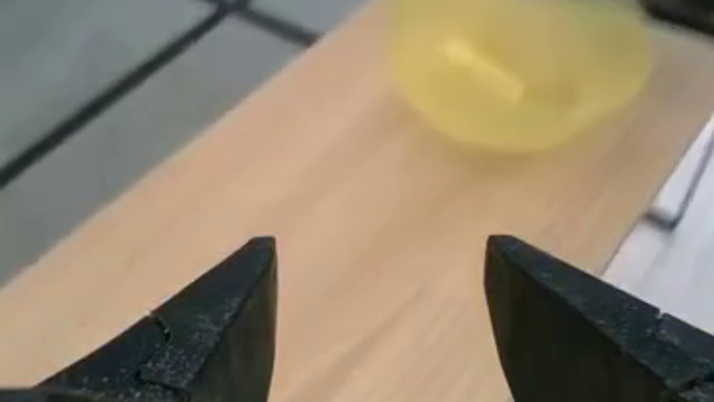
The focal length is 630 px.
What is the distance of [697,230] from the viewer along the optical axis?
1.462 ft

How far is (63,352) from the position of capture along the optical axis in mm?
255

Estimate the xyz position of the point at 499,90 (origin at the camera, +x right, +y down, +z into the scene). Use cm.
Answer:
(6.8, -5.4, 30.4)

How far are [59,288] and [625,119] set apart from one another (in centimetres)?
27.5

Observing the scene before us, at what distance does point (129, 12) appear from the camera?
215.1cm

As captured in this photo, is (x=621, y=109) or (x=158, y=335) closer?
(x=158, y=335)

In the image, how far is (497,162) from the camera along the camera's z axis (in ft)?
0.98

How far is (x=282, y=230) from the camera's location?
0.29 metres

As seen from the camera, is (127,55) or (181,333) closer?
(181,333)

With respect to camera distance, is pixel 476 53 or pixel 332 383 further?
pixel 476 53

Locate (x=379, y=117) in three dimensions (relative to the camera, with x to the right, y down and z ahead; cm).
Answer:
(1.1, -4.4, 32.5)

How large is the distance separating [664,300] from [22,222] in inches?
62.80

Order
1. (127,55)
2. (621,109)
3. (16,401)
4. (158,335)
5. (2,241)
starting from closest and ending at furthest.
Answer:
(16,401), (158,335), (621,109), (2,241), (127,55)

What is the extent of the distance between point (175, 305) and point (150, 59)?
2053mm

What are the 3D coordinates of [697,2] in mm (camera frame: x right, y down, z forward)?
(119, -70, 221)

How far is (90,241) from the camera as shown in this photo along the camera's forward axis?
11.30 inches

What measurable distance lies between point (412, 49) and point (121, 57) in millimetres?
1909

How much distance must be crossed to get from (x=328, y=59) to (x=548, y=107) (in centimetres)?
12.5

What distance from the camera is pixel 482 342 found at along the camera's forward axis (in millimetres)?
247

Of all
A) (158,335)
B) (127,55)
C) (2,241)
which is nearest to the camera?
(158,335)

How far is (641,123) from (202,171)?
0.704 feet

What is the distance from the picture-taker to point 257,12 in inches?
81.47

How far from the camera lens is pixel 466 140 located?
1.009ft
